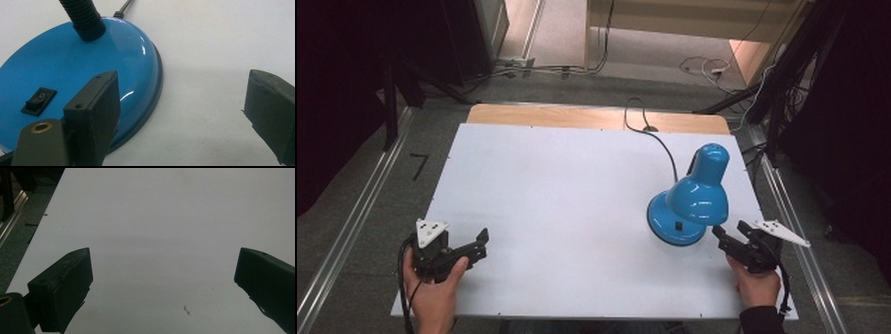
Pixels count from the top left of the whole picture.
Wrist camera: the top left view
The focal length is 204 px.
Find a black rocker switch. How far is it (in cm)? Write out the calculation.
Position in the image: (38, 100)
Edge pixels: (28, 113), (47, 89)
Size in the image = √((47 - 28)² + (113 - 89)²) = 31 px
True size ≈ 2.0 cm
Distance from the camera = focal length × true size / size in the image = 204 × 2.0 / 31 = 13.2 cm
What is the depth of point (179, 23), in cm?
21.1
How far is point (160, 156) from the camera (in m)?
0.132
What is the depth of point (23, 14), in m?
0.270
